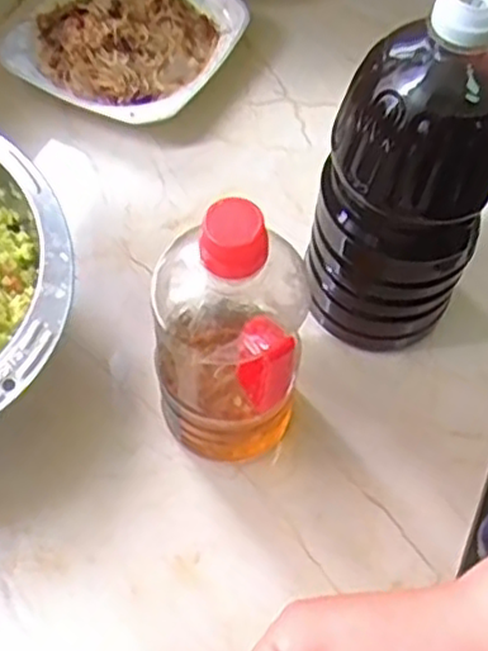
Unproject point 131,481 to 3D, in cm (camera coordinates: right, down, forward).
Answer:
(-7.8, 10.7, 52.9)

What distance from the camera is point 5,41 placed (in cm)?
68.8

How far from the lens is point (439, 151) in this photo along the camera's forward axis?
393mm

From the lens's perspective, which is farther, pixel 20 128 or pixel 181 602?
pixel 20 128

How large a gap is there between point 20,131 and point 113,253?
18.2cm

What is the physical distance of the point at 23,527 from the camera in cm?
51.2

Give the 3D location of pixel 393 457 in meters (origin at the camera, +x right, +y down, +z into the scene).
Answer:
(0.106, 0.093, 0.544)

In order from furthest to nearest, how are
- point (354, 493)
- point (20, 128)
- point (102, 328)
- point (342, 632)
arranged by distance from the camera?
1. point (20, 128)
2. point (102, 328)
3. point (354, 493)
4. point (342, 632)

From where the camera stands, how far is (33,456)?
53.6 cm

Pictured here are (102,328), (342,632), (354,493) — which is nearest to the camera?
(342,632)

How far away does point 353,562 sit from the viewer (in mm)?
512

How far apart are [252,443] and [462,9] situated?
31.3 cm

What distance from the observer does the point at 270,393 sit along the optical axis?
459 mm

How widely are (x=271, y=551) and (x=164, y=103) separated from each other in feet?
1.24

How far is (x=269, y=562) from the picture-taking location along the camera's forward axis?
510 millimetres

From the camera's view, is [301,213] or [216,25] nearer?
[301,213]

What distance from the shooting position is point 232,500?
1.730ft

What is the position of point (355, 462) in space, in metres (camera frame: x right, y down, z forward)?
(0.079, 0.097, 0.543)

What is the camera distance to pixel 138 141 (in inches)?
26.68

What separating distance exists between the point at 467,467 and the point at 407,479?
1.72 inches

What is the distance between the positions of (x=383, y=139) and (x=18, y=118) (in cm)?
42.5

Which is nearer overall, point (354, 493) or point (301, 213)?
point (354, 493)
